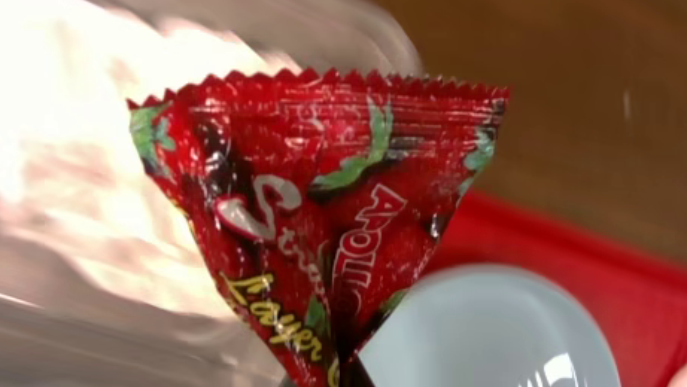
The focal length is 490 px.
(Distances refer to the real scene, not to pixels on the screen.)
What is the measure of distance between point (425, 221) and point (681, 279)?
12.69 inches

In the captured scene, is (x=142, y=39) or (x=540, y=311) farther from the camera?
(x=540, y=311)

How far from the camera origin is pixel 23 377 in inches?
9.62

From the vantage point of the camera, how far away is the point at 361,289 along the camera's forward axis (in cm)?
7.7

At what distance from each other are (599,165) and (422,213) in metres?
0.289

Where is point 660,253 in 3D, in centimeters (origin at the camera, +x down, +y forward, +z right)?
(4.1, 32.8, 21.4)

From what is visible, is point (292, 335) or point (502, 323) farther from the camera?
point (502, 323)

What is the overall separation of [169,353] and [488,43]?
10.33 inches

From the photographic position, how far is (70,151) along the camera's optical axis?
0.245 metres

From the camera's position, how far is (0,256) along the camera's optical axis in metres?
0.239

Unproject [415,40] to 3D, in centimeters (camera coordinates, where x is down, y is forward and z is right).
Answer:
(-9.2, 29.5, 4.3)

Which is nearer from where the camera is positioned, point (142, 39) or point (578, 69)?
point (142, 39)

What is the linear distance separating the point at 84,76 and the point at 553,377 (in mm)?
326

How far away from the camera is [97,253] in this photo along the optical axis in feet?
0.784

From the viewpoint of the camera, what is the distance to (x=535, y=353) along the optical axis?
0.303m

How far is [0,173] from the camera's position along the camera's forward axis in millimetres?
241

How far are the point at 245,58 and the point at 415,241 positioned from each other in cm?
19.6

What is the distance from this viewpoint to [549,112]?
313 millimetres

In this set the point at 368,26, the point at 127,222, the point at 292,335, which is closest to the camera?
the point at 292,335

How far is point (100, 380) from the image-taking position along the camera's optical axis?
0.253 metres

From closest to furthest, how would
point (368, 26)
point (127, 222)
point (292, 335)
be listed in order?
point (292, 335)
point (127, 222)
point (368, 26)

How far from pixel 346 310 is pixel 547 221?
0.253 m

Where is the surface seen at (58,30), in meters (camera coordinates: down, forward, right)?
(-0.085, 0.247, -0.148)
